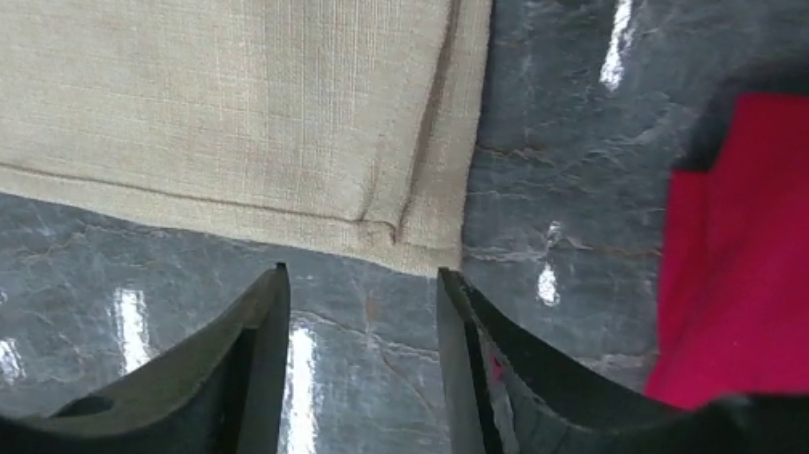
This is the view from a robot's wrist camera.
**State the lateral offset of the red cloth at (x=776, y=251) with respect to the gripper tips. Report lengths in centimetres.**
8.9 to the right

